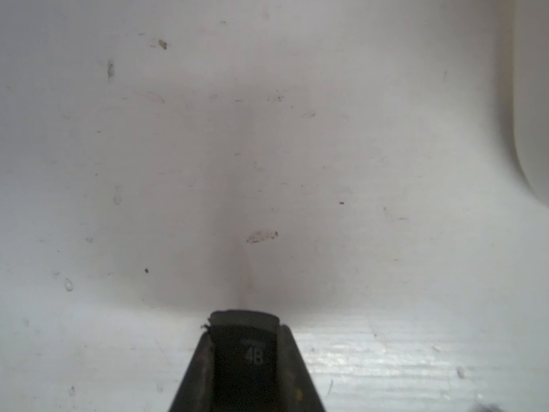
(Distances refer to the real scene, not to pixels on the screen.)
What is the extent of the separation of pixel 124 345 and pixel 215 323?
6.5cm

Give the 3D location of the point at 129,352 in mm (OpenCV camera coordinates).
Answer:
(-67, 63, 122)

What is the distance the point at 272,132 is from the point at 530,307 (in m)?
0.114

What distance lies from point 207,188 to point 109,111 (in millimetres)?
53

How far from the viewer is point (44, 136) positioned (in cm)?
10.9

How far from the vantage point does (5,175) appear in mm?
111

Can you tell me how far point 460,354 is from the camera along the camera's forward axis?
0.120m

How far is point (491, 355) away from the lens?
119 millimetres

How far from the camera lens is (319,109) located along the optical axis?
0.107 meters

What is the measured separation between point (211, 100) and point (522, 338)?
14.6 centimetres

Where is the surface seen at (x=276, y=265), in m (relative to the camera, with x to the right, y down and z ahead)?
(0.000, 0.023, 0.116)

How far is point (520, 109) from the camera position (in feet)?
0.341

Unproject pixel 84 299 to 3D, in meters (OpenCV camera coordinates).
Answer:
(-0.088, 0.040, 0.118)

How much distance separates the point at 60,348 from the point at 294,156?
136mm

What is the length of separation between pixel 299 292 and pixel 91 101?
11.8 centimetres

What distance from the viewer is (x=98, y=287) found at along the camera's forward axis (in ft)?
0.386

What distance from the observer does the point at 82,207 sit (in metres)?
0.113

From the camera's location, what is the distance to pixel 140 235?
115 millimetres
